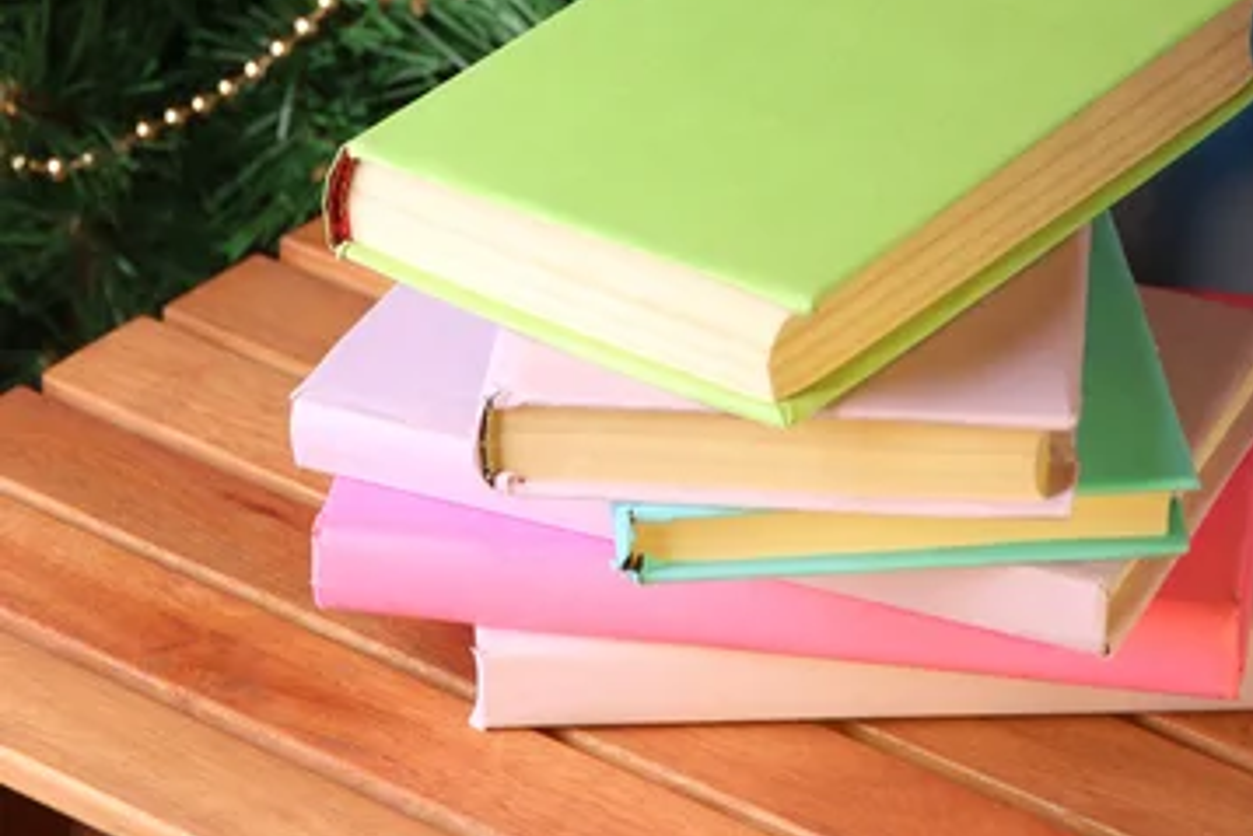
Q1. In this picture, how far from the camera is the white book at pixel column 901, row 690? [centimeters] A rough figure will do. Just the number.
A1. 113

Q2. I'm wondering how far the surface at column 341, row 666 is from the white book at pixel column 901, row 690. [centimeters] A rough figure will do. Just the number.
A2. 13

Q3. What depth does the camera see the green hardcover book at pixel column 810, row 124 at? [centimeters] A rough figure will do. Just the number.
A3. 113

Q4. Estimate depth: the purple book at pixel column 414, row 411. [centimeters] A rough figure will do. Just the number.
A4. 115

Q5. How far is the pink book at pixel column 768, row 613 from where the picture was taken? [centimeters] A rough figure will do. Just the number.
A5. 113

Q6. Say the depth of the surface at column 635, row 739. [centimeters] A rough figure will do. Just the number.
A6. 113

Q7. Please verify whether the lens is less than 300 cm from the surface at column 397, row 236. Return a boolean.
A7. True

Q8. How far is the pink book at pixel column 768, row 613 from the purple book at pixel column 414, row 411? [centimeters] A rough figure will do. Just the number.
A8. 10

